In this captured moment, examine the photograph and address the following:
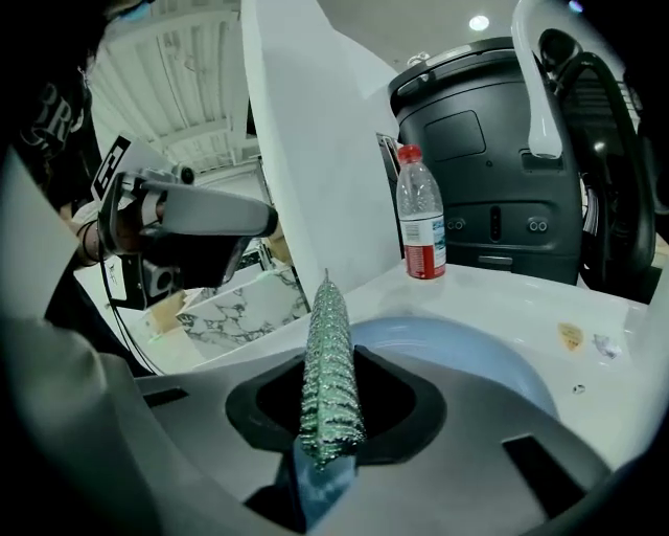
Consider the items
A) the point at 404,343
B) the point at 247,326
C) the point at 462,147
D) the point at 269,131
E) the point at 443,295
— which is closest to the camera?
the point at 404,343

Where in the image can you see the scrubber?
(331, 380)

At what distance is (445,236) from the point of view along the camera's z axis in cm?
44.0

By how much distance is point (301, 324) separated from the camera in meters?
0.242

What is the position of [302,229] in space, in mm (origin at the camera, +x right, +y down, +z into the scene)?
(-64, -73, 285)

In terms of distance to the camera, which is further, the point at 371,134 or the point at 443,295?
the point at 371,134

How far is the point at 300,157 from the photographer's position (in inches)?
9.75

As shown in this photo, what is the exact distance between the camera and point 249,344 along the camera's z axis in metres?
0.209

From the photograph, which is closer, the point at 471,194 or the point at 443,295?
the point at 443,295

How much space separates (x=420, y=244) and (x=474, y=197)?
0.328 metres

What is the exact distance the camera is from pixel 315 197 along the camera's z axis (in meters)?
0.276

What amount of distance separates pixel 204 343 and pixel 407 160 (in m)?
0.751

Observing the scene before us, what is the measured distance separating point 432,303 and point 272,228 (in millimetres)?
235

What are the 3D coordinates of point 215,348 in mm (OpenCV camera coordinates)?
(-441, 288, 456)

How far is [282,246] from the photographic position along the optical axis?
1.313 m

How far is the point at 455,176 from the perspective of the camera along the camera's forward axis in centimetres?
34.7

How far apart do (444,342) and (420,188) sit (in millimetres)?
195

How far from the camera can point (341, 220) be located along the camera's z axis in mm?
312
